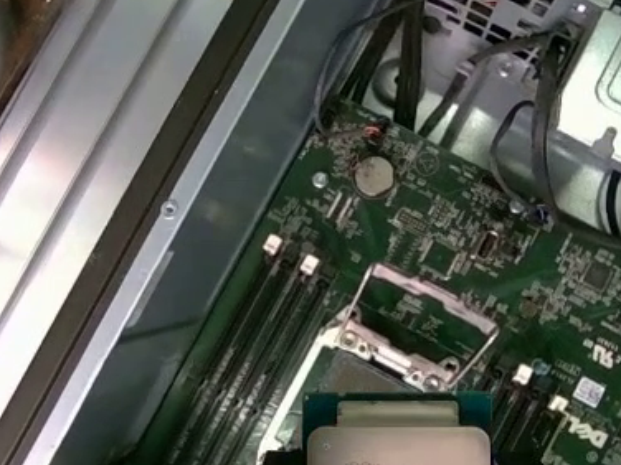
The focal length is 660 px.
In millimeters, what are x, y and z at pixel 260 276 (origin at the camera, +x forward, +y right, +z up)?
(332, -25, -22)

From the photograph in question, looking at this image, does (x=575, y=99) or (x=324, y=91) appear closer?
(x=575, y=99)

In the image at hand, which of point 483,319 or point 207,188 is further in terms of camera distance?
point 483,319

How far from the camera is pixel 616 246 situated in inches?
12.29

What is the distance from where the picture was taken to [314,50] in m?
0.272

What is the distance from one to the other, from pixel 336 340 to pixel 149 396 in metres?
0.097

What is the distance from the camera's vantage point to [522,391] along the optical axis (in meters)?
0.312

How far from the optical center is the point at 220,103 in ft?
0.622

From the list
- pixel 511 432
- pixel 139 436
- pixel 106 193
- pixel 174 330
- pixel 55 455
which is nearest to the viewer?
pixel 55 455

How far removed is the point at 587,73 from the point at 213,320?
8.25 inches

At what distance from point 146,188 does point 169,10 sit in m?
0.221

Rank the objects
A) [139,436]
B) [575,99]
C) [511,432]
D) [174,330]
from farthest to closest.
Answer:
1. [139,436]
2. [511,432]
3. [174,330]
4. [575,99]

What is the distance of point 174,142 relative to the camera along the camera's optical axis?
0.623 feet

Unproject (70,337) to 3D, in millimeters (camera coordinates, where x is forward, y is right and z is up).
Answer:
(189, -67, -29)

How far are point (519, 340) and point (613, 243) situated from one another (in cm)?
6.7

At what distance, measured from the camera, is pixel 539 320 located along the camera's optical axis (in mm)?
321

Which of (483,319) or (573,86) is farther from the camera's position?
(483,319)

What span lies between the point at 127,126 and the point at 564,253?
246mm

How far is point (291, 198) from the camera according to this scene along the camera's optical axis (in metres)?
0.337

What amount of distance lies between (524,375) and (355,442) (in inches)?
7.15

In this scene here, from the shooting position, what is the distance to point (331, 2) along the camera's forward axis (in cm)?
25.4

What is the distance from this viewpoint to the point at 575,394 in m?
0.316

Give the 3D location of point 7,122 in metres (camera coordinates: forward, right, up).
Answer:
(0.381, -0.171, 0.062)
